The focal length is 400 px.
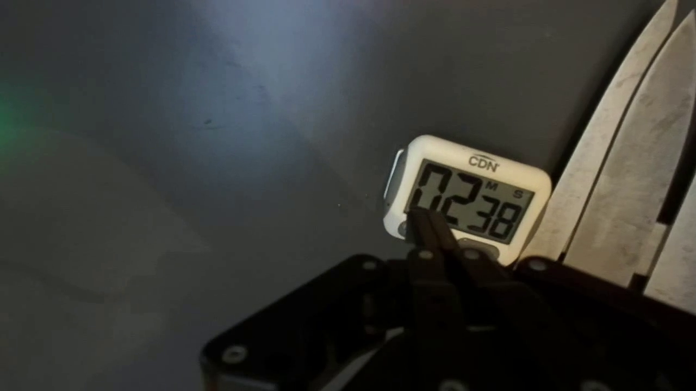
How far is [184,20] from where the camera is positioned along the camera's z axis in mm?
231

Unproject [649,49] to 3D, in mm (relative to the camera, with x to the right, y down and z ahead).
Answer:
(149, -74, 200)

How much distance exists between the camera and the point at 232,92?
0.241 metres

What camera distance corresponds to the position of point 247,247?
0.274m

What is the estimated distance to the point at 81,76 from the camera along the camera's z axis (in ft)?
0.815

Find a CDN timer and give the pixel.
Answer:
(484, 187)

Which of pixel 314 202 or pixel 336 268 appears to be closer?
pixel 336 268

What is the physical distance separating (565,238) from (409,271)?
0.160 meters

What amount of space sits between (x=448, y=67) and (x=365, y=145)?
0.065m

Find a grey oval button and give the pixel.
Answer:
[479,247]

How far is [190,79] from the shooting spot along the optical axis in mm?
241

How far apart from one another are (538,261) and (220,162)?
0.653 ft

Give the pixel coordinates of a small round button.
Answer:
(402,229)

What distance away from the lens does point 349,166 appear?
9.73 inches

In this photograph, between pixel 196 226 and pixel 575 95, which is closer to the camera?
pixel 575 95

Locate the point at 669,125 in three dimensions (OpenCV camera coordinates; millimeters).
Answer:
(167, -38, 209)

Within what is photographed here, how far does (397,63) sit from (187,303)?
22.4 cm

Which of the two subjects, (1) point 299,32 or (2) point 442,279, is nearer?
(2) point 442,279

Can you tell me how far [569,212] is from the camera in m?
0.231

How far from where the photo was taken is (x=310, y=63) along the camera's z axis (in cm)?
23.1
